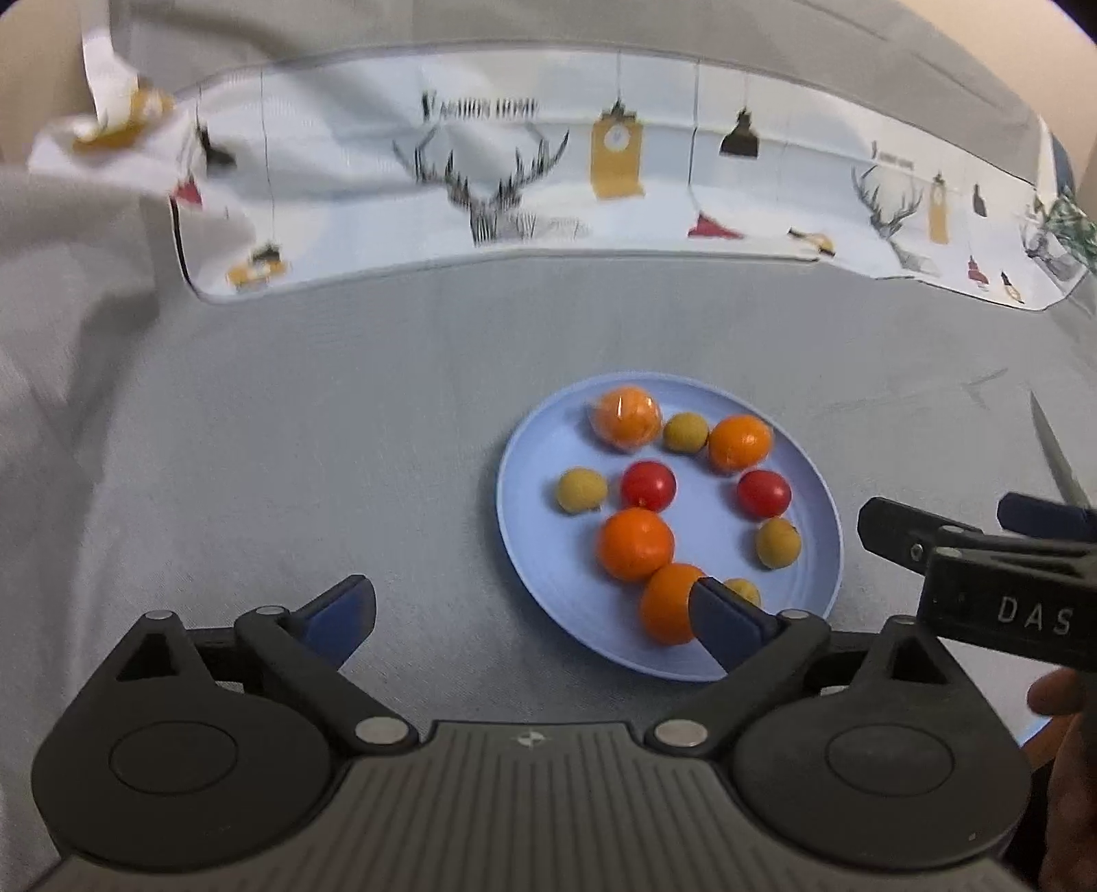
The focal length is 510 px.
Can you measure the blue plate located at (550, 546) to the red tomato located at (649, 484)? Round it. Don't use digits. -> Six centimetres
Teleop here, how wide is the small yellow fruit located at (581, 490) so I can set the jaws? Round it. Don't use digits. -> Three centimetres
